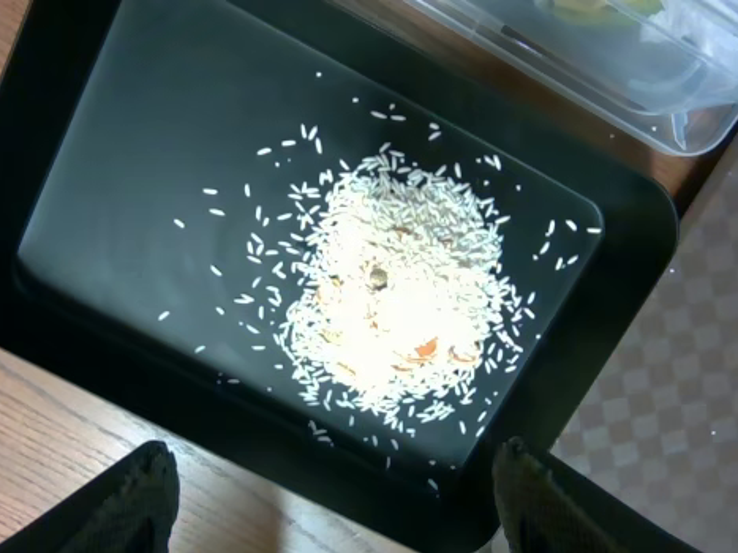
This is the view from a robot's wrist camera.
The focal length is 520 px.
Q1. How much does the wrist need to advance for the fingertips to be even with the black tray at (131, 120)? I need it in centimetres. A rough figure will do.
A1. About 18 centimetres.

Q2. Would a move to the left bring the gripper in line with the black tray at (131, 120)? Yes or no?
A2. Yes.

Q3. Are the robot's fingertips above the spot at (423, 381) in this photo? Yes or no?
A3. No.

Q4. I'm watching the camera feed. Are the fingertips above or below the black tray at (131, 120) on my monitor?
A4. Below.

